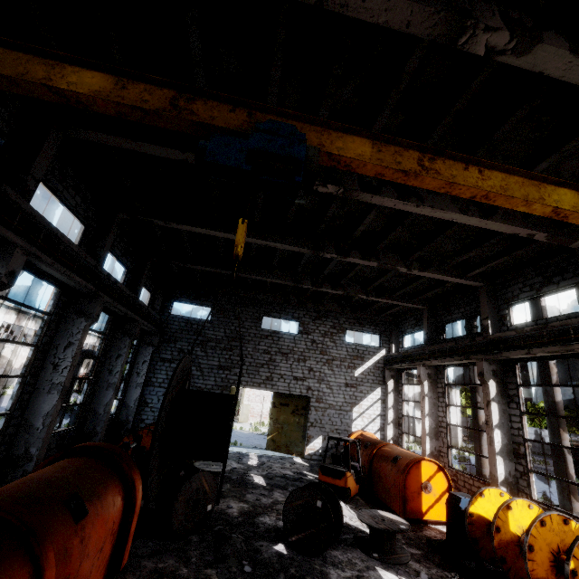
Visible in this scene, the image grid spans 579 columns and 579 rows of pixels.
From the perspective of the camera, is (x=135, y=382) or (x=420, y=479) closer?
(x=420, y=479)

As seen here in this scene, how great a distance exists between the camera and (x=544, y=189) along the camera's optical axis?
19.3 ft

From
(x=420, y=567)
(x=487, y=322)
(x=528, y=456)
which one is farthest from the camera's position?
(x=487, y=322)

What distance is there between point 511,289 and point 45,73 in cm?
1677

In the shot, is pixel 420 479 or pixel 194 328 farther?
pixel 194 328

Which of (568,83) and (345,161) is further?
(568,83)

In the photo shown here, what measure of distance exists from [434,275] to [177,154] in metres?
12.0

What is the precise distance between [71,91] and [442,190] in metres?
6.55

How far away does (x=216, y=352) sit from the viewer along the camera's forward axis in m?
19.9

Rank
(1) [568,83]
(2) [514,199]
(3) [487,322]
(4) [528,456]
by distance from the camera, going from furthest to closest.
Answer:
(3) [487,322] → (4) [528,456] → (1) [568,83] → (2) [514,199]

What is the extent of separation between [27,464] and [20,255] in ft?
22.5

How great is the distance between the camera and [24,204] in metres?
6.77

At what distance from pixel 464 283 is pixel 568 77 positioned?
33.9 feet

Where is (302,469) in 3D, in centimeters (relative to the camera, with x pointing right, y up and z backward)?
(73, -1011, -1622)

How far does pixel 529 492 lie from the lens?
10.9 metres

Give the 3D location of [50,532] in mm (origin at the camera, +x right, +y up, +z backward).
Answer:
(-3329, -3379, -4027)

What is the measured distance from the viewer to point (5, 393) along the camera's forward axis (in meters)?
32.4

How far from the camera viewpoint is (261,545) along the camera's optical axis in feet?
26.1

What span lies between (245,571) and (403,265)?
39.7 ft

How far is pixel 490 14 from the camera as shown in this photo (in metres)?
4.87

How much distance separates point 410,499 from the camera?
36.9 ft

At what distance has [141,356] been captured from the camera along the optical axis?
1862 centimetres

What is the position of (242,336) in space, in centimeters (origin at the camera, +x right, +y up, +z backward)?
(-330, -336, -2048)
